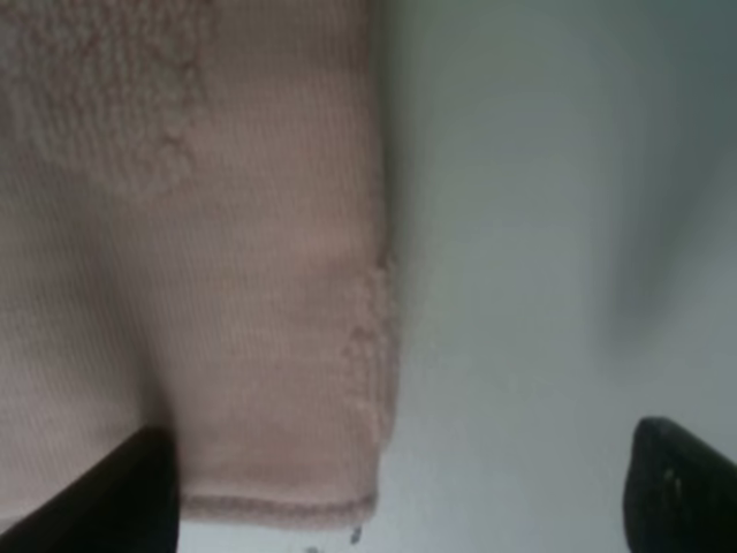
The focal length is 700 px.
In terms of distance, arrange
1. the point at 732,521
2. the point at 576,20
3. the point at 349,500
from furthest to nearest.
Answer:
the point at 349,500, the point at 576,20, the point at 732,521

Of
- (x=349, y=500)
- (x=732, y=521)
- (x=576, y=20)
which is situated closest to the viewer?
(x=732, y=521)

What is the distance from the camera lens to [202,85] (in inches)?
3.62

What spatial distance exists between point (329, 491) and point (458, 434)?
0.083 feet

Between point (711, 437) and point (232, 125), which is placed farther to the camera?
point (711, 437)

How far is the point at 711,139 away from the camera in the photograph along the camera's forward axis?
0.107 metres

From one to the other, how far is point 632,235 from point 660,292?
1.2cm

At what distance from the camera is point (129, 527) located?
0.091 metres

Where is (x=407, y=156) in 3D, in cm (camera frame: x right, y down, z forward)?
(0.6, -1.8, 10.7)

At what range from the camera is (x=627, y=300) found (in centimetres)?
11.8

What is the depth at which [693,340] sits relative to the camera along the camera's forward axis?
12.2cm

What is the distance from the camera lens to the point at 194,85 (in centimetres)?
9.2

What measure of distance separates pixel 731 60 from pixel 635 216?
2.6cm

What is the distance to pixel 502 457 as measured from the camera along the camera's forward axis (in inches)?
5.12

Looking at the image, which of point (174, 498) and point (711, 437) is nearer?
point (174, 498)

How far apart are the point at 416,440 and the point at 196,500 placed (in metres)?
0.040

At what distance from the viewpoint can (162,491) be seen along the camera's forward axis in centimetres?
10.2

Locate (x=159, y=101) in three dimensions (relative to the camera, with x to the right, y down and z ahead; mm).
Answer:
(-27, -22, 92)

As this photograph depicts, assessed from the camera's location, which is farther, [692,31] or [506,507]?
[506,507]

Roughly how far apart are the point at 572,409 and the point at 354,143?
6.4 cm

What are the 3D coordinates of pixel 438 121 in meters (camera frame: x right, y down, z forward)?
(0.011, -0.023, 0.105)

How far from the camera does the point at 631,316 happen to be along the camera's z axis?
119 mm

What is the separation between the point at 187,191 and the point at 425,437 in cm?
6.2
